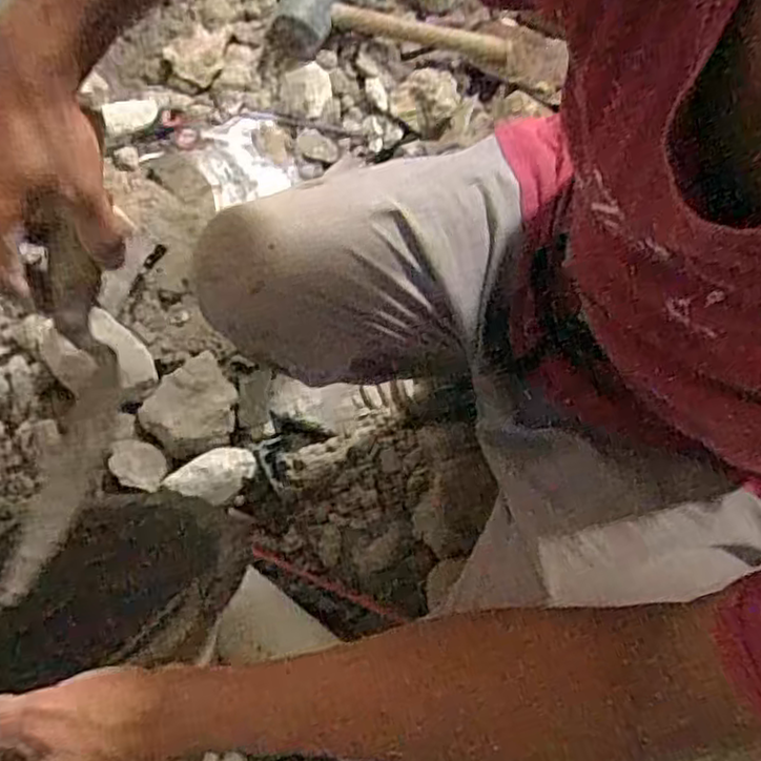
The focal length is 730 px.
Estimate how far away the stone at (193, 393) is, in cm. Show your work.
Edge pixels: (137, 411), (235, 411)
Actual size ≈ 10.8 cm
Size in pixels = 235 - 137 = 98 px
Distance = focal length * actual size / size in pixels = 730 * 10.8 / 98 = 80.4 cm
